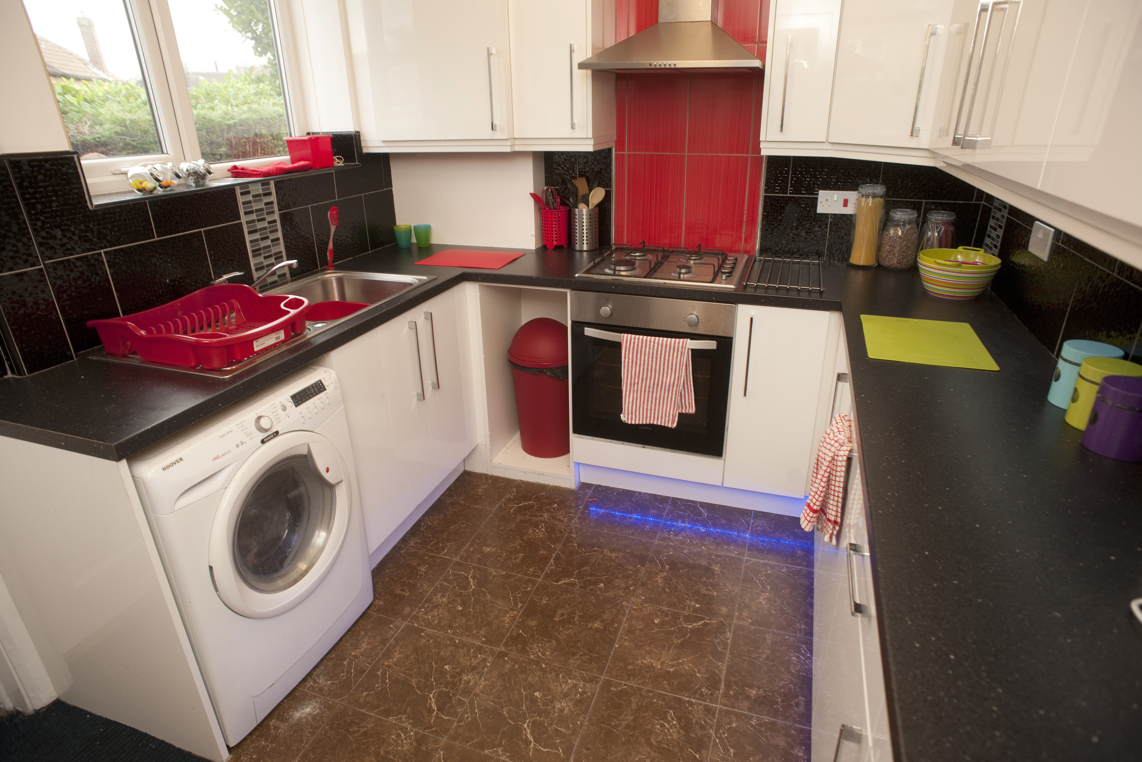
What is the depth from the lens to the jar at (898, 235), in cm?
238.8
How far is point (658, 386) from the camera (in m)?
2.295
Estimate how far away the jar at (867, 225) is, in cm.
246.5
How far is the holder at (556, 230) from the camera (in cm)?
289.8
